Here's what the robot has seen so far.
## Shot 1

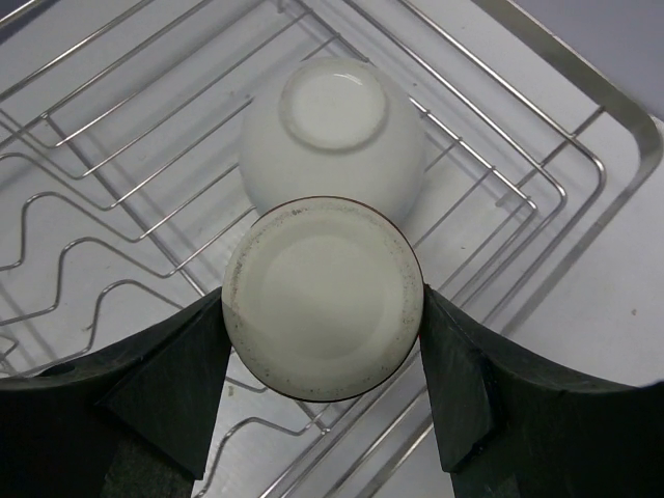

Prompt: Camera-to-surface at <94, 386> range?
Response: 2.5 in

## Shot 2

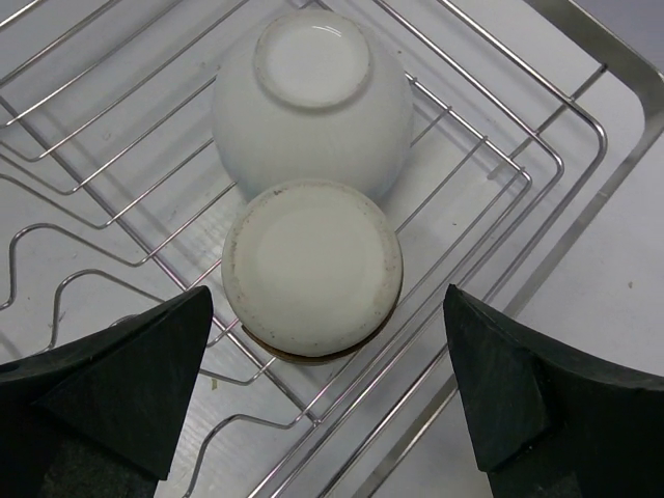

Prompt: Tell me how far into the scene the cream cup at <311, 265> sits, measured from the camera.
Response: 5.5 in

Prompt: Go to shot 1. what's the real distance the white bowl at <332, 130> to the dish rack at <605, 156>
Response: 8.8 in

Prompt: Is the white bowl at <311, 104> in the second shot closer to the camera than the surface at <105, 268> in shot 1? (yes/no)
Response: yes

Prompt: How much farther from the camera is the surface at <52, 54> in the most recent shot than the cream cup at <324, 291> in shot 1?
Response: 6.1 in

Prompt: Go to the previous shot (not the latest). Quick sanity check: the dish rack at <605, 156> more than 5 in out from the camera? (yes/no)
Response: yes

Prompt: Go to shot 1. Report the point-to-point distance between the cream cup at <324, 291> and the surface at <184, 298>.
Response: 6.8 in

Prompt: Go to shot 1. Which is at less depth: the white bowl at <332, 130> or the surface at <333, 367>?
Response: the surface at <333, 367>

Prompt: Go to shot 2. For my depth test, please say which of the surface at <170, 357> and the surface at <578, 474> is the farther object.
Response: the surface at <170, 357>

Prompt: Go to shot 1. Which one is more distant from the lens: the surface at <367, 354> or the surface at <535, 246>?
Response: the surface at <535, 246>

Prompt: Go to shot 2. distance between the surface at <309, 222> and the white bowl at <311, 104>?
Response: 2.6 in

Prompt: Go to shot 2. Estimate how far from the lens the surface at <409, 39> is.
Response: 11.7 in

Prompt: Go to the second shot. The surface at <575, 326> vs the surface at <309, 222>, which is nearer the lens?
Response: the surface at <309, 222>

